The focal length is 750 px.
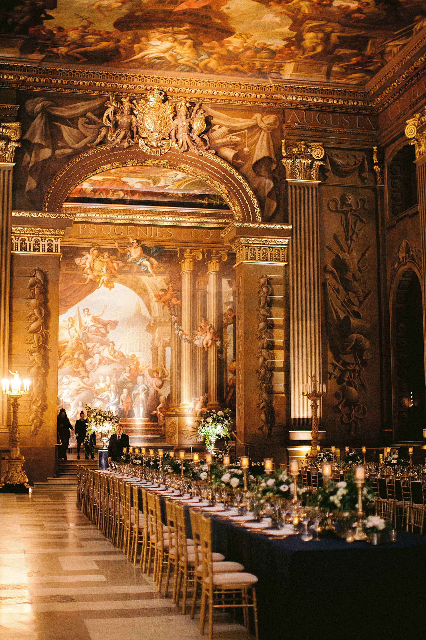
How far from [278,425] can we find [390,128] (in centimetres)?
859

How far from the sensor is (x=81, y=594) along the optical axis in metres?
7.59

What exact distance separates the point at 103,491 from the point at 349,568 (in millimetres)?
7576

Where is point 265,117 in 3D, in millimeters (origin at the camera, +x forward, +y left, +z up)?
(20734, -1443, 5553)

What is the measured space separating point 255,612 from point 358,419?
566 inches

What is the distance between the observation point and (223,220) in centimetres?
2938

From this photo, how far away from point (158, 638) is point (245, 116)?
55.1 feet

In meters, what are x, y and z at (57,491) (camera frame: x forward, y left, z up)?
(19.25, 3.97, -4.37)

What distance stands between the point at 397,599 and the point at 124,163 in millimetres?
16460

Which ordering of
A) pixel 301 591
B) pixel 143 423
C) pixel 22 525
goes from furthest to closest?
pixel 143 423 → pixel 22 525 → pixel 301 591

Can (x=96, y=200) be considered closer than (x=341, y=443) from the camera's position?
No

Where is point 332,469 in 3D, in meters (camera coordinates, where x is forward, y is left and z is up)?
(14.63, -2.32, -2.90)

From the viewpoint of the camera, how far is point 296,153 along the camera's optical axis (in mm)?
20531

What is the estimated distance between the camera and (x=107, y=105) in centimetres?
1998

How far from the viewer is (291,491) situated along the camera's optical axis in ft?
24.2

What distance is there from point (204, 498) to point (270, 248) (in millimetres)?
11700

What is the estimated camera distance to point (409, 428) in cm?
2027

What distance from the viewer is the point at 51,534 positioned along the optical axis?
11.8m

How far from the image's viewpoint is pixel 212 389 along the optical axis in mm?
28734

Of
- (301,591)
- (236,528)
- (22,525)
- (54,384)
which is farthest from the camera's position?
(54,384)

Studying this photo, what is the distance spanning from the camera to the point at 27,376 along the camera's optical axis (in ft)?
61.3

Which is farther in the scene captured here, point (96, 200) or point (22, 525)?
point (96, 200)

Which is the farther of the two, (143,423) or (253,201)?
(143,423)
